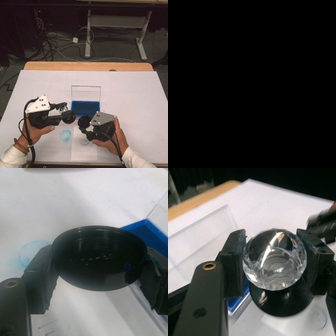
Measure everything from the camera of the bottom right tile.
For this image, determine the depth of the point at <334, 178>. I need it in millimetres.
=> 748
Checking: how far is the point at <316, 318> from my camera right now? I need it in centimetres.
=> 22.5
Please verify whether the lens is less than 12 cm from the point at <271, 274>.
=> yes
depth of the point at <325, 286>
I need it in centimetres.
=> 8.3
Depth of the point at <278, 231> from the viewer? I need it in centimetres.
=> 9.2
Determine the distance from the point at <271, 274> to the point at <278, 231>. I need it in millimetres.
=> 27
